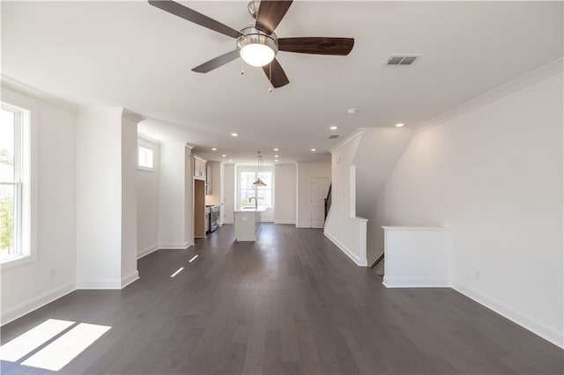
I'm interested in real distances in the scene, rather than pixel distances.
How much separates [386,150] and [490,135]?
6.86 feet

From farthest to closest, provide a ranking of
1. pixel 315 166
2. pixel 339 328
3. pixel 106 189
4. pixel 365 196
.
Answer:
pixel 315 166
pixel 365 196
pixel 106 189
pixel 339 328

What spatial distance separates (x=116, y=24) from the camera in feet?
5.88

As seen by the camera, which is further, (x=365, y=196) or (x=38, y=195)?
(x=365, y=196)

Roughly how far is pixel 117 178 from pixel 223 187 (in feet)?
23.3

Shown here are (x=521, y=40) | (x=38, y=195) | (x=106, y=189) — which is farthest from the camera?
(x=106, y=189)

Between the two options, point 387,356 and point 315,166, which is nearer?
point 387,356

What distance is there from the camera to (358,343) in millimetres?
2412

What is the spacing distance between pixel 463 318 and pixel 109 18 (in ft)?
14.8

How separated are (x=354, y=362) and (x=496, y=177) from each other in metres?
2.81

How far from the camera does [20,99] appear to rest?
292cm

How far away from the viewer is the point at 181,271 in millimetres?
4508

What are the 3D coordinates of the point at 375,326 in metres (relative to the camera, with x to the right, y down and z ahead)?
(1.05, 1.55, 2.74)

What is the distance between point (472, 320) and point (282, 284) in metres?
2.44

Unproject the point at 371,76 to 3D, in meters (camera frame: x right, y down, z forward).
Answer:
(0.94, -1.18, 2.59)

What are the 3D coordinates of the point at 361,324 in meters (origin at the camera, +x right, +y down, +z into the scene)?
(0.90, 1.54, 2.77)

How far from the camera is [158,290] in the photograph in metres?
3.70

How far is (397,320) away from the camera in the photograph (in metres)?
2.85

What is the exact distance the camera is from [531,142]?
2666mm

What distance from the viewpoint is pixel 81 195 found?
12.1 ft

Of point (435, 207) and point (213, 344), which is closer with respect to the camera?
point (213, 344)

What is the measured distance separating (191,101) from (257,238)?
5.26 m

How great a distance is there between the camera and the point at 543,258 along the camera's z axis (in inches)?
99.7
